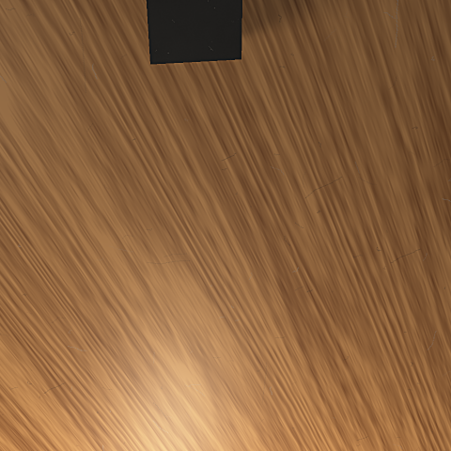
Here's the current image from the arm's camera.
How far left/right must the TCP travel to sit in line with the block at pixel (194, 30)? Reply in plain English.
Roughly 0.019 metres right for the block at pixel (194, 30).

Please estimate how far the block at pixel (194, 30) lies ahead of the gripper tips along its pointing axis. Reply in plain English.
Roughly 0.258 metres.

